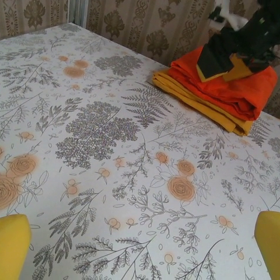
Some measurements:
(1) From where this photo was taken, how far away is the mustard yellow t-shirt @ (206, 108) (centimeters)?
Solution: 44.8 centimeters
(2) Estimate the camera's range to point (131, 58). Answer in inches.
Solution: 22.2 inches
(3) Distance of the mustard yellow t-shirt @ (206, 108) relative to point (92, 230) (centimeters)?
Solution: 32.1 centimeters
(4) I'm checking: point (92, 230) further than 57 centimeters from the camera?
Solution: no
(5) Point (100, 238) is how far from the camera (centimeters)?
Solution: 23.2 centimeters
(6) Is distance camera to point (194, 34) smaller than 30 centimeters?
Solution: no
